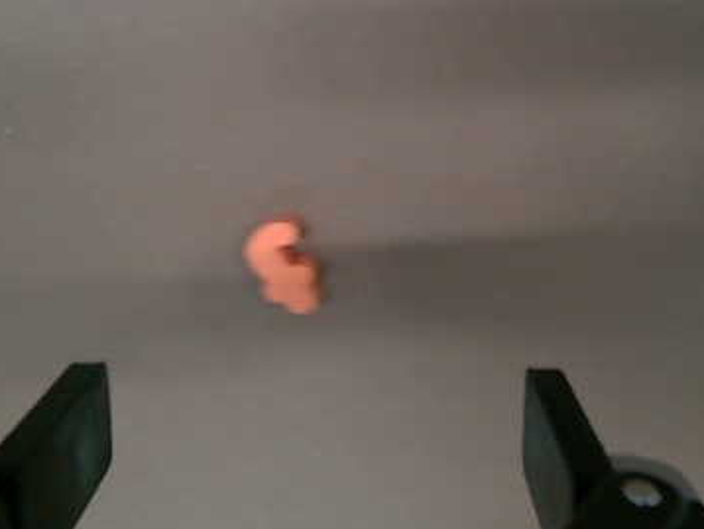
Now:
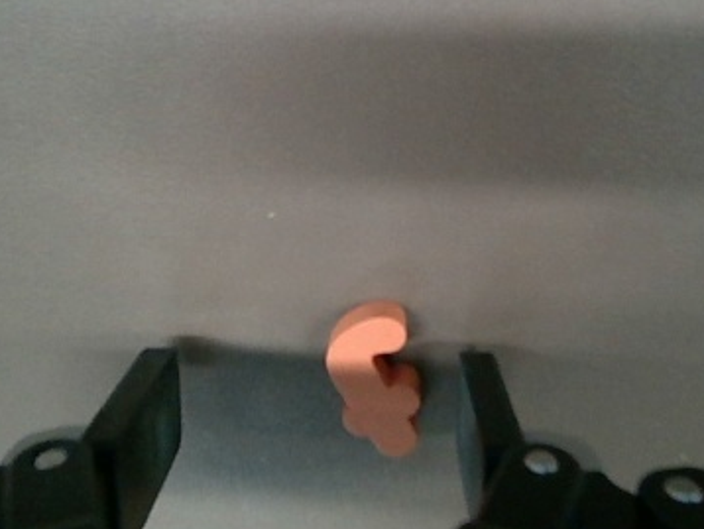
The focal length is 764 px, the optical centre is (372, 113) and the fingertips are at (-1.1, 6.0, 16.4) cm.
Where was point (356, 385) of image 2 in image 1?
[267, 269]
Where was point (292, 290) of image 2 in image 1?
[215, 214]
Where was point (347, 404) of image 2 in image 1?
[261, 282]
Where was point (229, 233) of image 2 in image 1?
[166, 183]
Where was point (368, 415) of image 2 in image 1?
[278, 288]
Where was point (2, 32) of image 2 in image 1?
out of view
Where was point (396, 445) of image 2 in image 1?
[302, 305]
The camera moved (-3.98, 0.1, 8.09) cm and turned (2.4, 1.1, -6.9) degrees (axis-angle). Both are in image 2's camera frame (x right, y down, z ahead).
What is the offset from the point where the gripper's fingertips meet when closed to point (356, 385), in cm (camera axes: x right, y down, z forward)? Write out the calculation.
Same point in image 1: (267, 269)
Lens distortion: small
Without the rotation = (267, 269) rotated by (-2.4, -1.1, 6.9) degrees = (231, 288)
Shift in x = 231 - 356 = -125 px
Pixels from centre = 231 - 372 = -141 px
Depth = (focal length * move right - pixels from centre * move ahead) / shift = (764 * (-3.98) - (-141) * 8.09) / (-125) = (-3040.72 - (-1140.69)) / (-125) = -1900.03 / (-125) = 15.2 cm
Right of the camera = (x - centre x) * depth / focal length = (356 - 372) * 15.2 / 764 = -0.3 cm
Down from the camera = (y - centre y) * depth / focal length = (385 - 113) * 15.2 / 764 = 5.4 cm
Offset = (right, down, depth) - fingertips = (-0.3, 5.4, 15.2) - (-1.1, 6.0, 16.4) = (0.8, -0.6, -1.2) cm
Between the fingers? yes
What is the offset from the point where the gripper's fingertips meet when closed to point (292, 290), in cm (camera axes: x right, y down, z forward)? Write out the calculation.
Same point in image 1: (215, 214)
Lens distortion: small
Without the rotation = (215, 214) rotated by (-2.4, -1.1, 6.9) degrees = (186, 226)
Shift in x = 186 - 292 = -106 px
Pixels from centre = 186 - 372 = -186 px
Depth = (focal length * move right - pixels from centre * move ahead) / shift = (764 * (-3.98) - (-186) * 8.09) / (-106) = (-3040.72 - (-1504.74)) / (-106) = -1535.98 / (-106) = 14.5 cm
Right of the camera = (x - centre x) * depth / focal length = (292 - 372) * 14.5 / 764 = -1.5 cm
Down from the camera = (y - centre y) * depth / focal length = (290 - 113) * 14.5 / 764 = 3.4 cm
Offset = (right, down, depth) - fingertips = (-1.5, 3.4, 14.5) - (-1.1, 6.0, 16.4) = (-0.4, -2.6, -1.9) cm
Between the fingers? no
